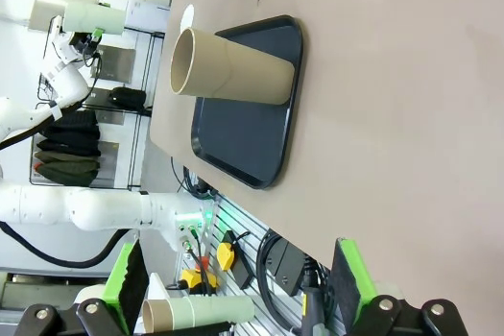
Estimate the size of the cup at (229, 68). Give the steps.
Physical size ≈ 16.8 cm
Opposite edges: (172, 59), (293, 78)
Size in the image = sqrt((293 - 172)^2 + (78 - 59)^2) = 122 px
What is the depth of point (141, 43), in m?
4.078
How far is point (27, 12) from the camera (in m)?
3.404
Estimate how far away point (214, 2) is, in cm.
75.7
